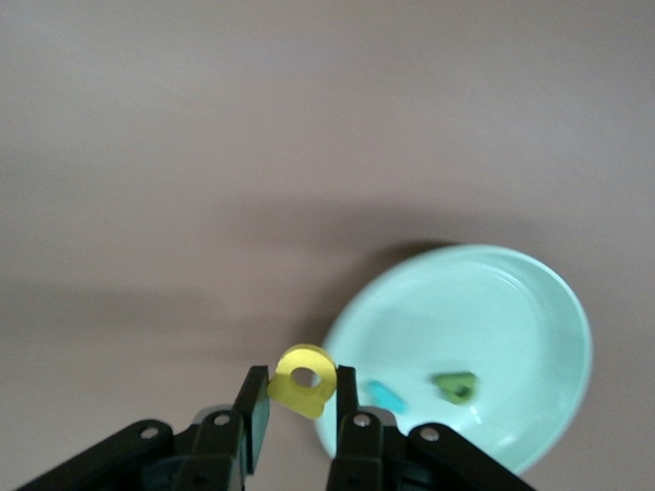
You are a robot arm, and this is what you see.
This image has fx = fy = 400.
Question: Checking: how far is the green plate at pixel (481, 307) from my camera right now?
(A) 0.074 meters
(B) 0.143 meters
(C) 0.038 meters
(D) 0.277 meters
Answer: D

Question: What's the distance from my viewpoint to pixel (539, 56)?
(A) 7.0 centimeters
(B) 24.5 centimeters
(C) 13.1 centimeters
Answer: B

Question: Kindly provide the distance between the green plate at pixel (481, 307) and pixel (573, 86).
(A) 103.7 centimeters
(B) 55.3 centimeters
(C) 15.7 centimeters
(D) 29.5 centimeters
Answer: C

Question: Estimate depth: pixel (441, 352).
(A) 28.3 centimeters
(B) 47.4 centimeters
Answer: A

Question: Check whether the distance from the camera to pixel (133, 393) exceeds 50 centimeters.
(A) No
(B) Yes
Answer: A

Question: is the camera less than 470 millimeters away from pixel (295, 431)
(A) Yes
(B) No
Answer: A

